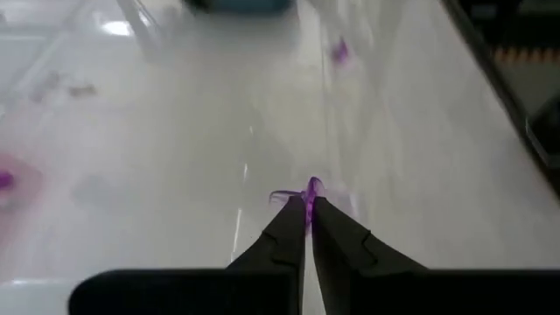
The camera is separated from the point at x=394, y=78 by 0.28 m.
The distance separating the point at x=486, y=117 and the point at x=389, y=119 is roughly 0.09 m.
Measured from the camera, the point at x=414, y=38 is 0.32 m away.
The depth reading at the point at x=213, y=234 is 0.20 m.
